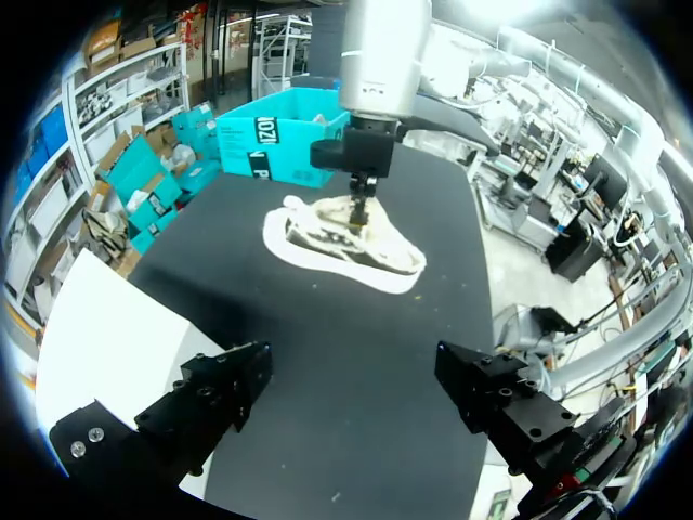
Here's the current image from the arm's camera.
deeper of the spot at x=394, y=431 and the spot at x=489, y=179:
The spot at x=489, y=179.
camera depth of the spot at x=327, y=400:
25 cm.
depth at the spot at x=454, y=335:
32 cm.
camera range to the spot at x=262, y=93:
257 cm.
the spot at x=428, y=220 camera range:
48 cm.
